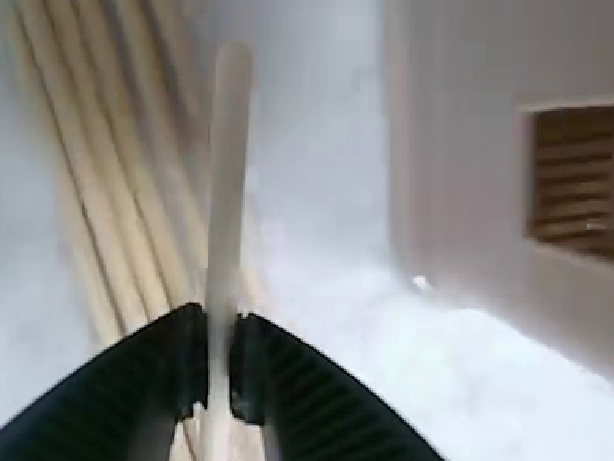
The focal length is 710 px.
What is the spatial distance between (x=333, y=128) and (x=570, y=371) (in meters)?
0.09

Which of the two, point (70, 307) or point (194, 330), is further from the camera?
point (70, 307)

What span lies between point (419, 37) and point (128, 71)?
6.7 centimetres

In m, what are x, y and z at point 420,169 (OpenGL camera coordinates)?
(0.027, 0.015, -0.173)

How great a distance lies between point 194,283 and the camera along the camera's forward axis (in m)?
0.17

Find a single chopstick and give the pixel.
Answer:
(229, 155)

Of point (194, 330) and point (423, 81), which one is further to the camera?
point (423, 81)

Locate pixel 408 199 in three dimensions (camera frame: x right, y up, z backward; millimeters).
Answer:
(25, 8, -178)

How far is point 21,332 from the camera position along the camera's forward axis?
164 millimetres

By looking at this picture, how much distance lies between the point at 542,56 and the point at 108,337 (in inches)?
4.45

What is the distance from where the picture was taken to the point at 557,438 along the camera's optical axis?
200 mm

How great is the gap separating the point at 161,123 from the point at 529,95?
0.08 meters

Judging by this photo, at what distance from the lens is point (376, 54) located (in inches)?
6.81

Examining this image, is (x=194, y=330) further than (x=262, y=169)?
No

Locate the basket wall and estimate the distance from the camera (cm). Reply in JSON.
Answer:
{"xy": [550, 14], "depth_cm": 11.7}

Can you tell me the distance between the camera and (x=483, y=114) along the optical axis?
14.1 centimetres

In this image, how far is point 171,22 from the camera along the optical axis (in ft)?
0.53

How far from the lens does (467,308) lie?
0.19 meters

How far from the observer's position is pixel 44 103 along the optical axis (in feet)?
0.52
